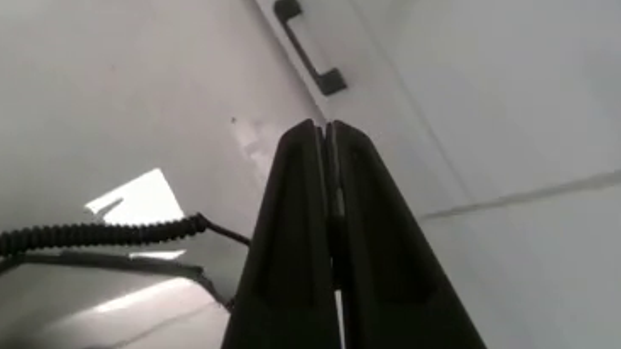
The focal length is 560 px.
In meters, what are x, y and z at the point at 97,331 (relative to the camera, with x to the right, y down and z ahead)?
(-0.159, 0.116, 0.407)

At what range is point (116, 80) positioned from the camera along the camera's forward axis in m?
0.643

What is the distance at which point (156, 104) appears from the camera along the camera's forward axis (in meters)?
0.641

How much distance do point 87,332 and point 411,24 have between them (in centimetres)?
31.5

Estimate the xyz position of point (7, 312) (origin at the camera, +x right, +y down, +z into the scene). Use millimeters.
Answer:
(-230, 105, 411)

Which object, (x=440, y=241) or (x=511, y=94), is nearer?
(x=511, y=94)

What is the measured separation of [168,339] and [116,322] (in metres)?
0.041

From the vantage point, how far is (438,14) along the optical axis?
29.7 cm

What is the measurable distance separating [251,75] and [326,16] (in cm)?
22.8

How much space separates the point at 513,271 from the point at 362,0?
0.663 feet

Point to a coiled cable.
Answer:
(9, 243)

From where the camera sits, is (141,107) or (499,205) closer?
(499,205)

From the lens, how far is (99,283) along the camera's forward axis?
41.5 cm

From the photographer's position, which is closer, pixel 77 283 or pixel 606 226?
pixel 606 226

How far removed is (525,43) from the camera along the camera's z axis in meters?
0.249

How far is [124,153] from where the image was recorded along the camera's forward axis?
0.641 metres

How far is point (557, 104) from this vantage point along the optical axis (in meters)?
0.252

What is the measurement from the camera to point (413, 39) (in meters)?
0.334
